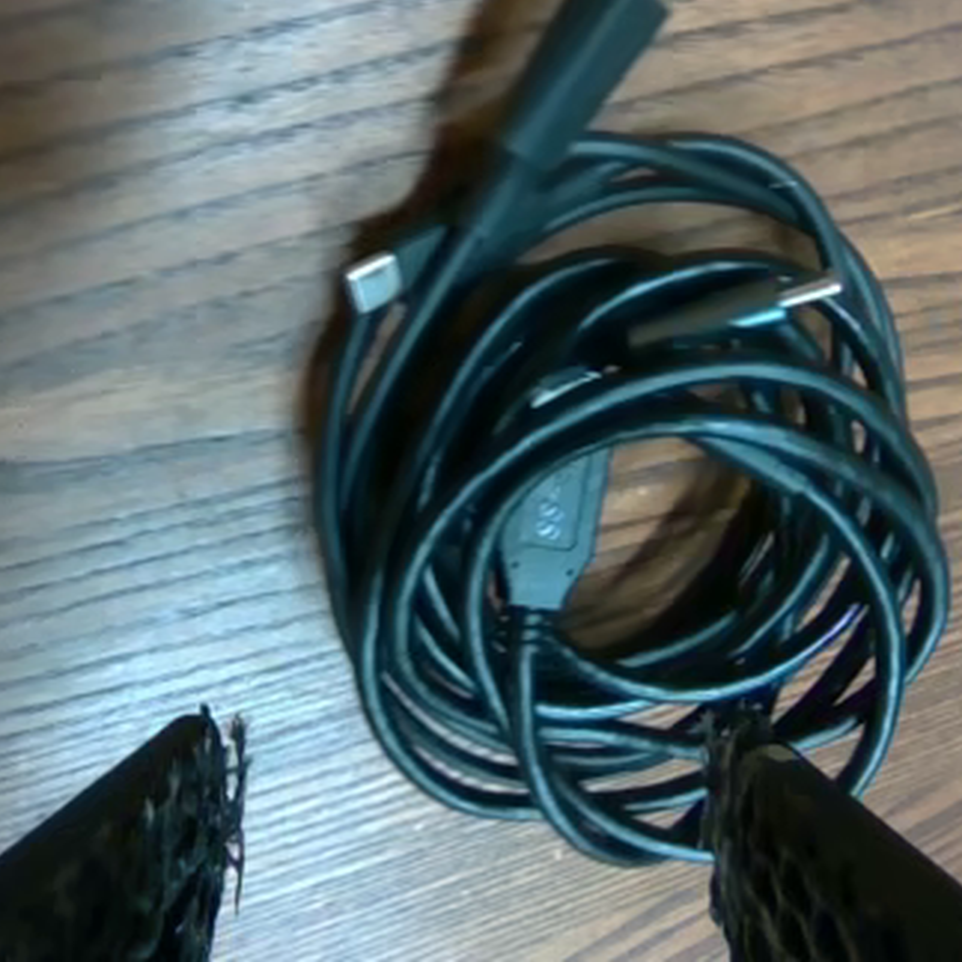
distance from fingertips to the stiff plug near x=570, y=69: 81 mm
